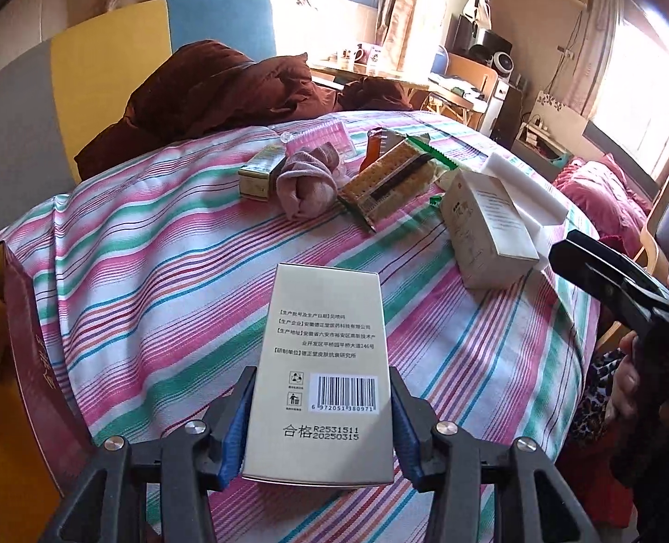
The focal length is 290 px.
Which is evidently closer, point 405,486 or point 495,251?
point 405,486

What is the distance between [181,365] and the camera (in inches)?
5.31

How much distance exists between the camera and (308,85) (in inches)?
15.41

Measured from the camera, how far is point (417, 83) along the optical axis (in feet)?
3.206

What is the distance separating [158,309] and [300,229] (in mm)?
131

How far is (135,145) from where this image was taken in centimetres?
31.9

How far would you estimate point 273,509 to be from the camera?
9.4 centimetres

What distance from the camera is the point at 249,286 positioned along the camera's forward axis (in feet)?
0.606

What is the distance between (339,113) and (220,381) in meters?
0.503

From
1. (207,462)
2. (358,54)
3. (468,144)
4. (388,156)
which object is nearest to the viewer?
(207,462)

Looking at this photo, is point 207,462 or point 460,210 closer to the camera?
point 207,462

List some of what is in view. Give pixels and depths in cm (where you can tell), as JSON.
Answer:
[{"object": "chair", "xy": [108, 66]}, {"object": "rolled pink cloth", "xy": [311, 182], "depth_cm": 23.0}, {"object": "cracker packet", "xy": [391, 182], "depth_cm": 24.6}, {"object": "small green-yellow box", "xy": [261, 173], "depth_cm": 23.7}, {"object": "silver-grey carton", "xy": [325, 344], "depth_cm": 10.1}, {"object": "striped cloth", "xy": [164, 260], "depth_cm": 17.8}]

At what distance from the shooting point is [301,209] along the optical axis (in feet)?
0.762

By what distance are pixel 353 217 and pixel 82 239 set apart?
0.261 m

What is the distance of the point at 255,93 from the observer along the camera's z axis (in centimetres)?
32.5

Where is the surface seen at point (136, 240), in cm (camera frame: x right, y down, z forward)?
(-16.3, -3.0, 19.3)

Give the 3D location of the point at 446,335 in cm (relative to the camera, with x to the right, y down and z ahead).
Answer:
(7.7, 4.3, 18.1)

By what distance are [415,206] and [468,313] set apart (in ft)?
0.453
